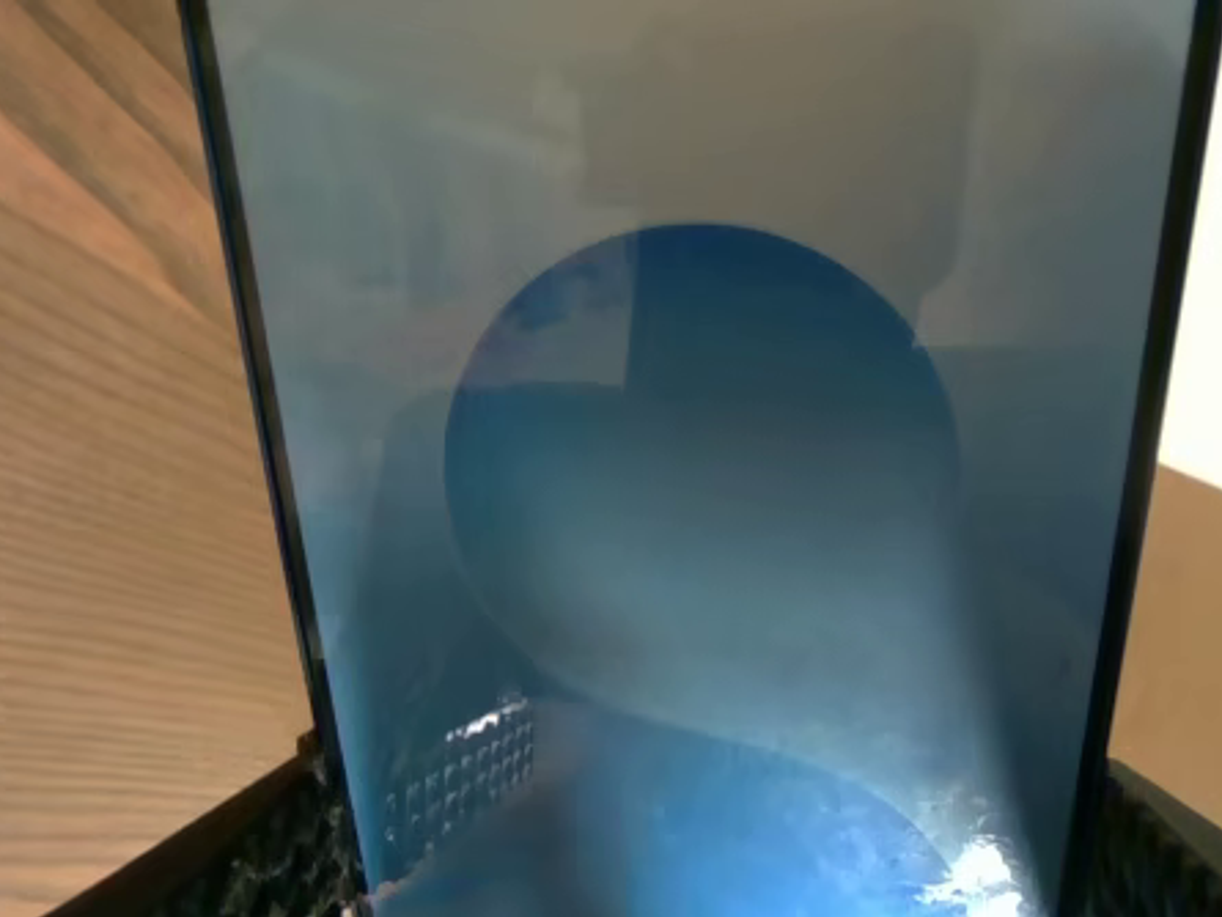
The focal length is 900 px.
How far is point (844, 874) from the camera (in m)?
0.09
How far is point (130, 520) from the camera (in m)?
0.23
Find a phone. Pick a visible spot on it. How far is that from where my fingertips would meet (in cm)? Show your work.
Where the fingertips would meet: at (706, 810), depth ≈ 9.5 cm
Phone: at (712, 270), depth ≈ 7.0 cm
Forward = object depth - fingertip depth = 7.0 - 9.5 = -2.5 cm
Right of the fingertips ≈ 0.1 cm
Down from the fingertips ≈ -5.1 cm
Distance = √(forward² + right² + down²) = √((-2.5)² + 0.1² + (-5.1)²) = 5.7 cm
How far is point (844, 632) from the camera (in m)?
0.08
